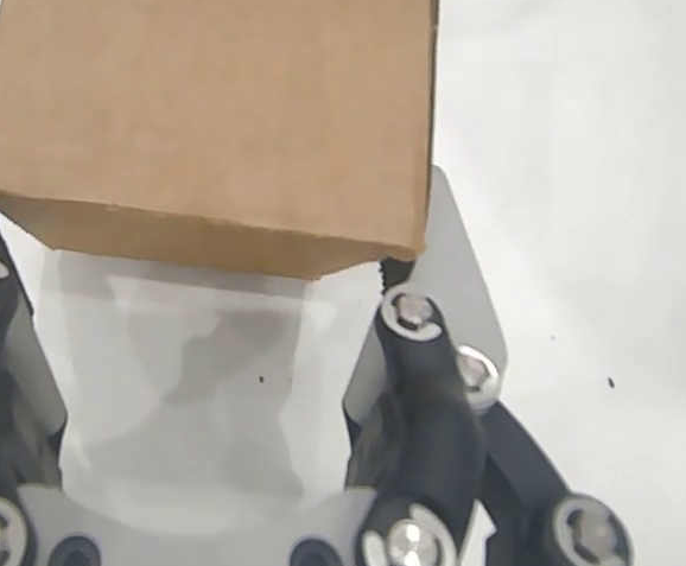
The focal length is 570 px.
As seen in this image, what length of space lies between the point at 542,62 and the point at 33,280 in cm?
19.3

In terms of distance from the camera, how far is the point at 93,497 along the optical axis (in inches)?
5.94

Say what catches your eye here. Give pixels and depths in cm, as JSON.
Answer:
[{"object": "carton", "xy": [211, 65], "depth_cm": 9.5}]

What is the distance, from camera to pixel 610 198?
20.7 centimetres

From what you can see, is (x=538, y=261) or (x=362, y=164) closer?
(x=362, y=164)

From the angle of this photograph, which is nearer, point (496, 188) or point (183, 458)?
point (183, 458)

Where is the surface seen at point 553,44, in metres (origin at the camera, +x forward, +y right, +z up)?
(0.220, 0.079, 0.088)

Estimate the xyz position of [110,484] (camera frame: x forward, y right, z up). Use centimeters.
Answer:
(15.3, -6.1, -5.4)

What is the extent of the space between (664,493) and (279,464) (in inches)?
4.11

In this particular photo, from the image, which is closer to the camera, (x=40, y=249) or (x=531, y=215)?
(x=40, y=249)

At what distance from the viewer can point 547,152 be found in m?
0.21

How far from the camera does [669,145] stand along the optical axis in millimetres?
217

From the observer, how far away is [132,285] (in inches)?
6.53

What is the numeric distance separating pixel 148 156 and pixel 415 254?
47 mm

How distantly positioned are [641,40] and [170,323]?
20.3 centimetres

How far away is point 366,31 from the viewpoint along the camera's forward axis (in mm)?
103

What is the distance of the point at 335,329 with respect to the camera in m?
0.18

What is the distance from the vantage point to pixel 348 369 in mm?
174
